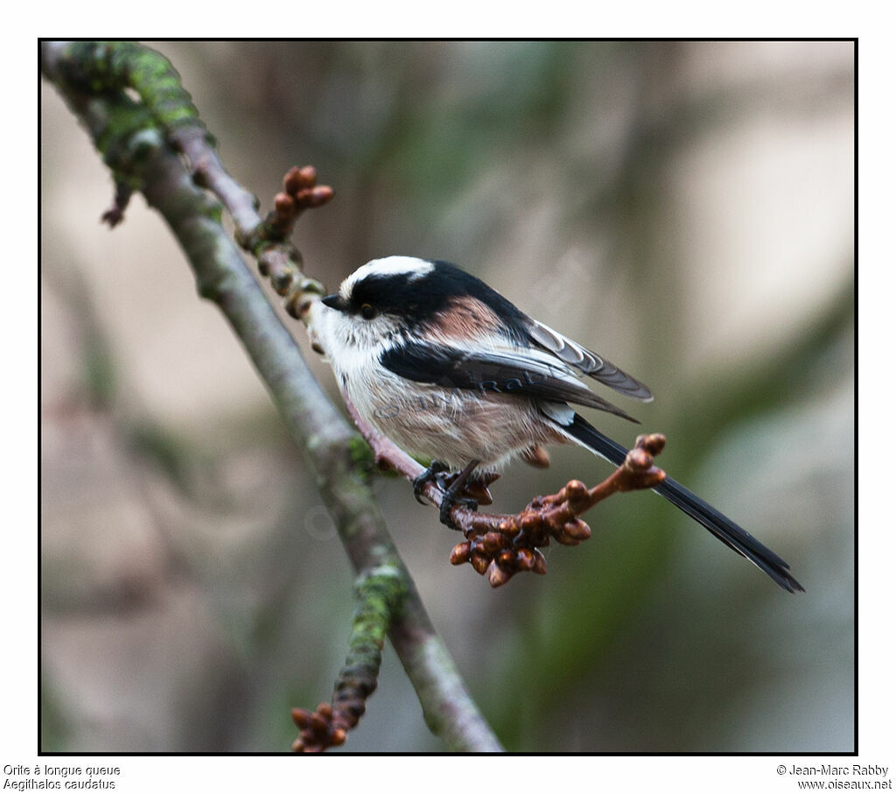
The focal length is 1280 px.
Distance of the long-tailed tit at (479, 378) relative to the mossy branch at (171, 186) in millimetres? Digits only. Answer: 109
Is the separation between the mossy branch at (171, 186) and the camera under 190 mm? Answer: no
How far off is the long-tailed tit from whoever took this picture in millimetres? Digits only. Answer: 300
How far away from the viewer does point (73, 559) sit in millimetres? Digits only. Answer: 382
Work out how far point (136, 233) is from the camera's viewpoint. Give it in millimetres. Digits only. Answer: 405
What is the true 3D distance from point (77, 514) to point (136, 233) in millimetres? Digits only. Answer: 90
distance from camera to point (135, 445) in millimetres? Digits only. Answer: 385
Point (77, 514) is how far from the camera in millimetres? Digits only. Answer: 391
